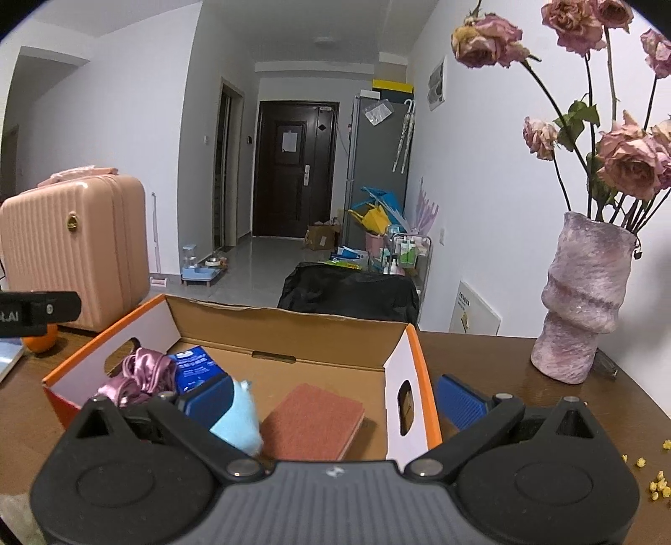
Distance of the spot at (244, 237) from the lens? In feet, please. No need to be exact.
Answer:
15
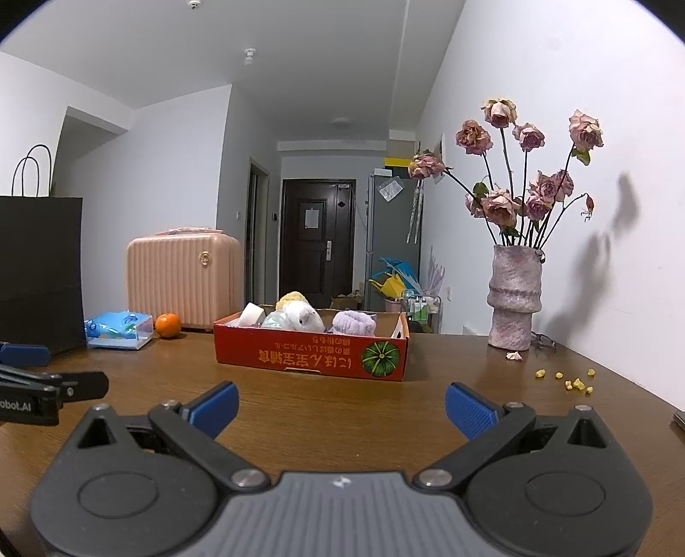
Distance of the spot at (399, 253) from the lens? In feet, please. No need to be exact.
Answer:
11
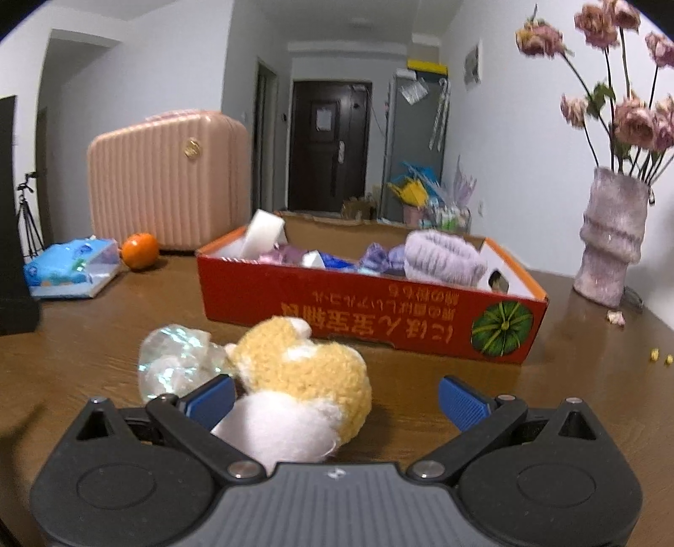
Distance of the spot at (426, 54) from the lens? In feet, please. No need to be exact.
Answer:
9
